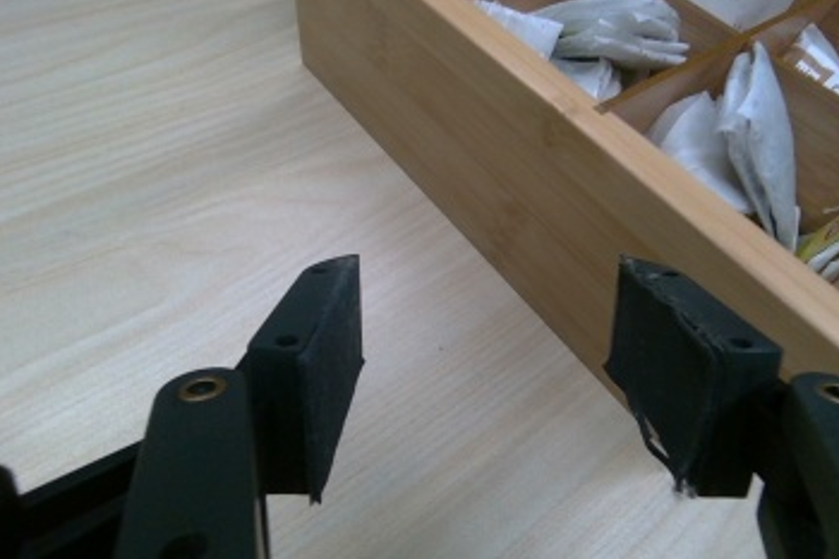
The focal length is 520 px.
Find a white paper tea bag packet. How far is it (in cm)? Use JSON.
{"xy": [753, 125], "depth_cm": 12.9}
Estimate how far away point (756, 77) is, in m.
0.136
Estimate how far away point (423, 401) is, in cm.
16.4
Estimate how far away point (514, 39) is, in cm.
14.7
